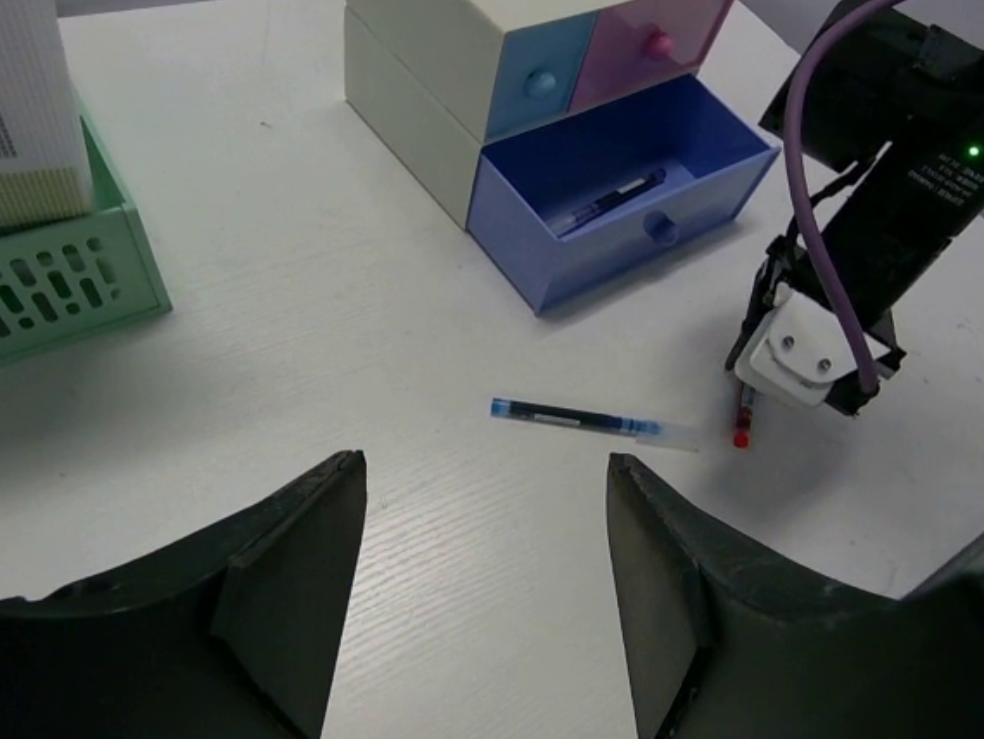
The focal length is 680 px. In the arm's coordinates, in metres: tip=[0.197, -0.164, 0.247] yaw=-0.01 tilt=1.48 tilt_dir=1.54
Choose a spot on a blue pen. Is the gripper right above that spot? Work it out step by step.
Blue pen: at (581, 421)
Where the gripper would land: (395, 681)
Error right in the image ≈ 0.104 m
Error up in the image ≈ 0.163 m
Image right, in the arm's axes = (cos(yaw), sin(yaw)) = (cos(-0.01), sin(-0.01)) = (1.000, -0.010)
Image up, in the arm's axes = (-sin(yaw), cos(yaw)) = (0.010, 1.000)
Move = error right × image right + error up × image up = 0.104 × (1.000, -0.010) + 0.163 × (0.010, 1.000) = (0.106, 0.162) m
Goal = tip + move = (0.197, -0.164) + (0.106, 0.162) = (0.303, -0.002) m
Distance to move = √(0.106² + 0.162²) = 0.194 m
Lined up (within 0.02 m)? 0.194 ≥ 0.02, so no
